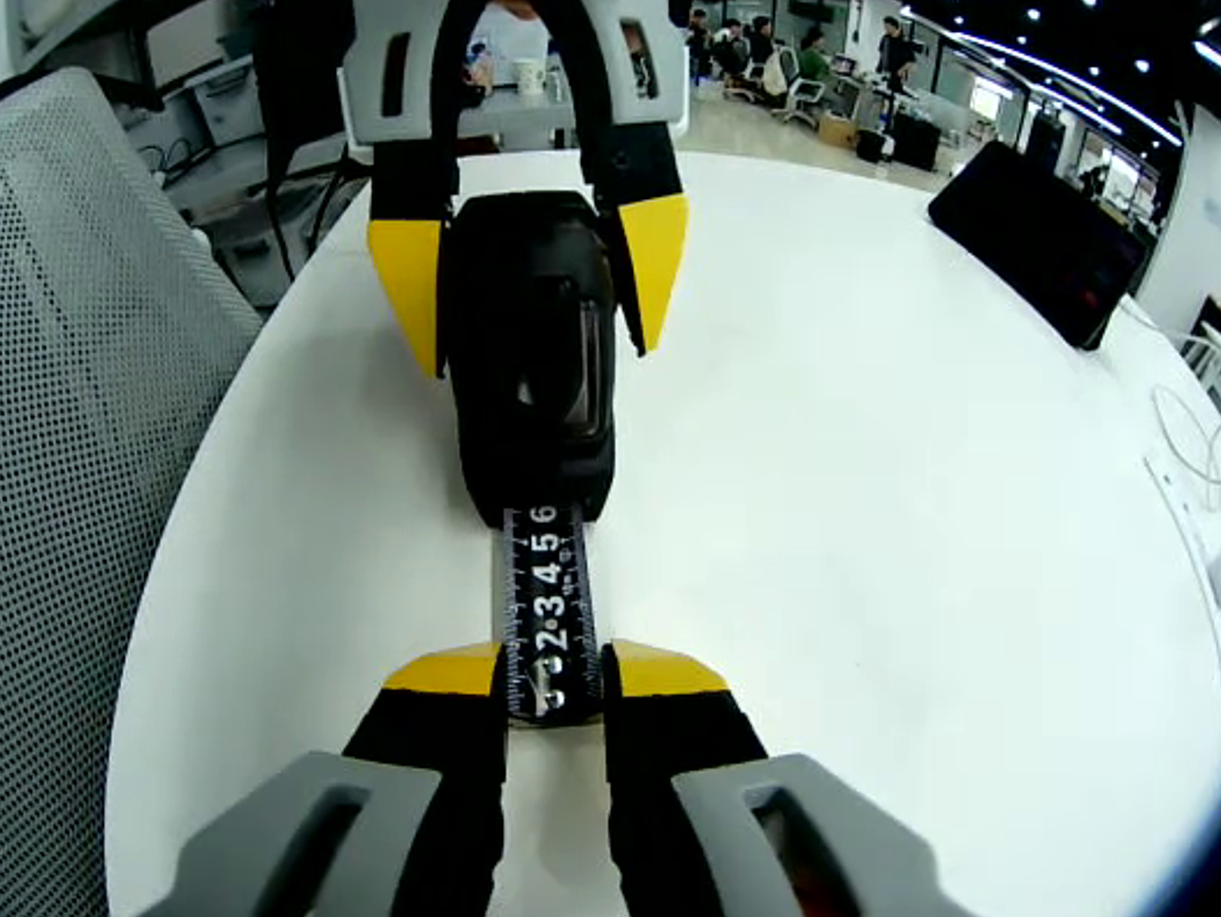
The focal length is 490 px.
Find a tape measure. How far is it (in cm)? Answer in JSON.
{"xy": [546, 574], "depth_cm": 13.1}
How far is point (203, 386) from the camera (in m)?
0.21
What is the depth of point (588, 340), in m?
0.12
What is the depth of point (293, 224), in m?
1.11
